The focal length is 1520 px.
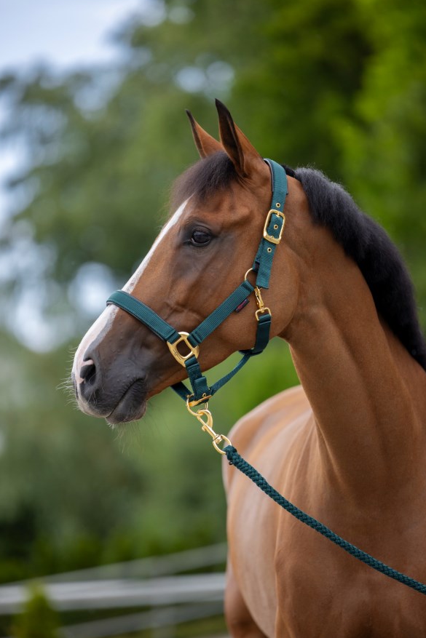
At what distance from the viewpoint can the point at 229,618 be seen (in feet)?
27.9

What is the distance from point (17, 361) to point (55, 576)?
50.6 feet

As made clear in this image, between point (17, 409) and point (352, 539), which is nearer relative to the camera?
point (352, 539)

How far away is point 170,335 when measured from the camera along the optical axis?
16.0 ft

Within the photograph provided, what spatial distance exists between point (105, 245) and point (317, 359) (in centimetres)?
4618

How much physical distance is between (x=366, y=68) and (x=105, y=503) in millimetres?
12021

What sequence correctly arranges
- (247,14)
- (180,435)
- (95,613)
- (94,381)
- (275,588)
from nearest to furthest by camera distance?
(94,381)
(275,588)
(95,613)
(180,435)
(247,14)

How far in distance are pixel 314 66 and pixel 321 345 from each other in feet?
108

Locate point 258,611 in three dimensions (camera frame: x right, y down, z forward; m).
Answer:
(0.21, 1.37, 7.14)

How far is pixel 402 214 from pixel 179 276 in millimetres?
18537

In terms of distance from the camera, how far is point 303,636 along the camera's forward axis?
17.2 ft

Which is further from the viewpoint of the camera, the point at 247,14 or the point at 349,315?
the point at 247,14

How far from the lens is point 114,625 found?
67.5 feet

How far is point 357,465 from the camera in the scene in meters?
5.21

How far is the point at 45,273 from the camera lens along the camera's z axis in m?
51.8

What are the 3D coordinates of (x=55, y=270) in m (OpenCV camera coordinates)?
(-5.37, -1.64, 52.00)

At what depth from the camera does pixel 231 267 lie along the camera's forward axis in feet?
16.5

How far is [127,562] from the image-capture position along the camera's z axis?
82.1 feet

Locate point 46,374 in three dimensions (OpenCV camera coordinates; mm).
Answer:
(-4089, 1357, 37372)

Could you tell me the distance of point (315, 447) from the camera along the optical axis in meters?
5.76

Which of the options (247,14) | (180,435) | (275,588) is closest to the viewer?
(275,588)

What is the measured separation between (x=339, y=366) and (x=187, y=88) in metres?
38.7

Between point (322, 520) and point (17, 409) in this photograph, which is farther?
point (17, 409)
